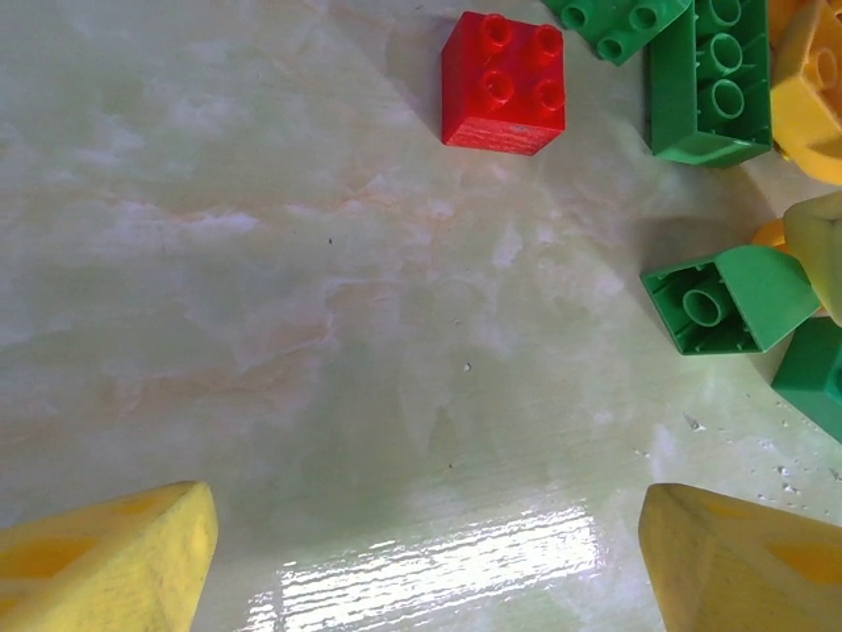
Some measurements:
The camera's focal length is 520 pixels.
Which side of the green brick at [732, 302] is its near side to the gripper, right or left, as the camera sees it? left
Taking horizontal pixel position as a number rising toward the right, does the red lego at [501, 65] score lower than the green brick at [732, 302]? yes
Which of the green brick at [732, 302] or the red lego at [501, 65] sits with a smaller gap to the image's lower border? the green brick
